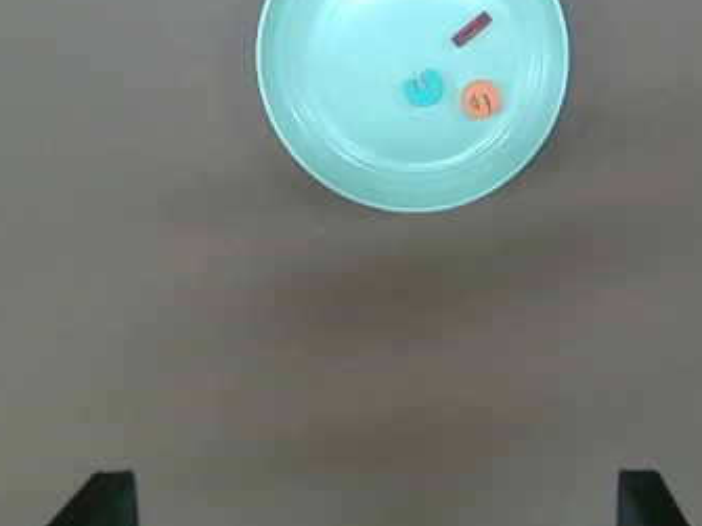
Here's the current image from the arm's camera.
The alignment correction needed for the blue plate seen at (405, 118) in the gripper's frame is 0.8 centimetres left and 7.0 centimetres up.
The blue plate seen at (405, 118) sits 39.4 centimetres from the gripper's fingertips.
